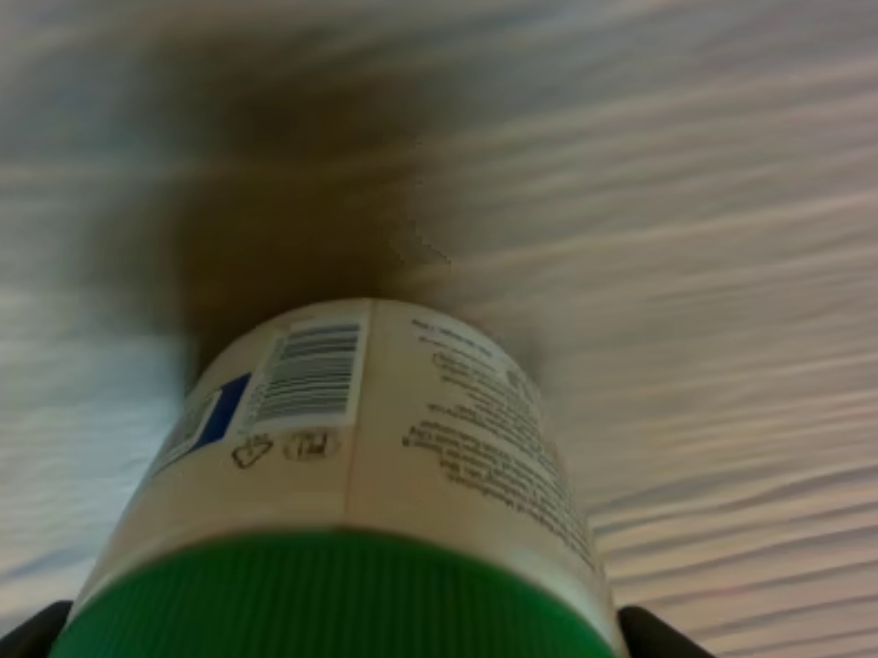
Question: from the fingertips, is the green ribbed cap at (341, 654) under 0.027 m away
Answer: No.

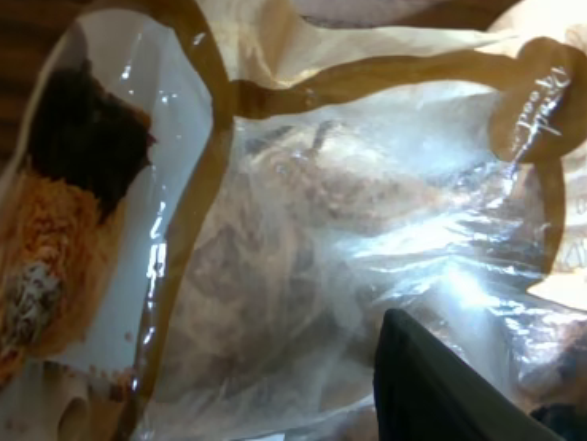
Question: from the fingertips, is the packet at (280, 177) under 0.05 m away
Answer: Yes.

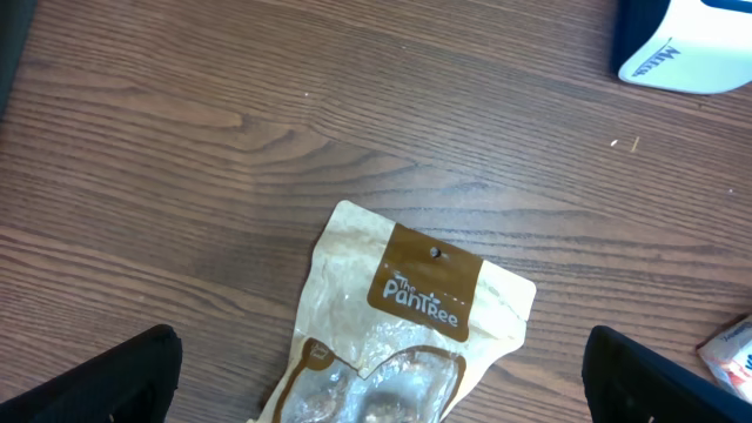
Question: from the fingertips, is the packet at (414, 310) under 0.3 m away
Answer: Yes.

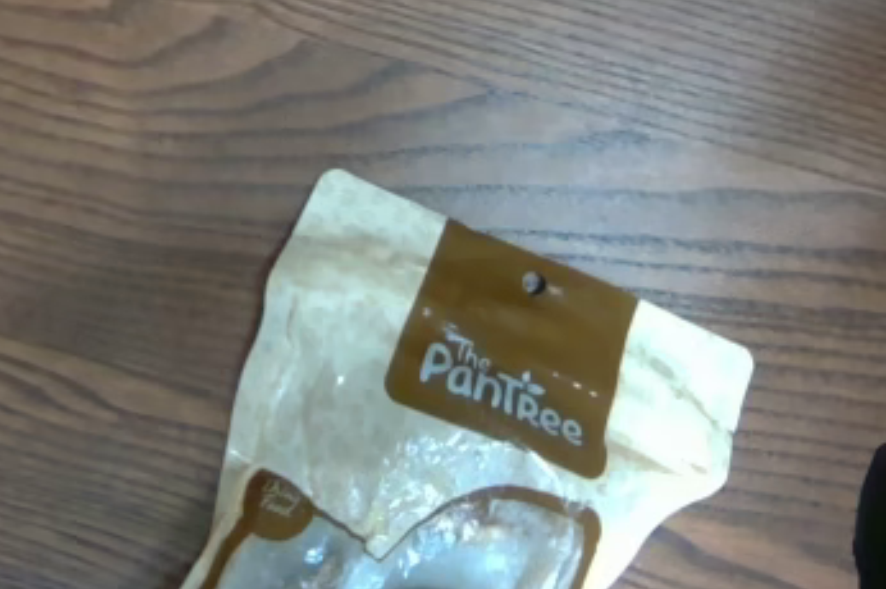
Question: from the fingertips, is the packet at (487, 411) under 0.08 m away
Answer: No.

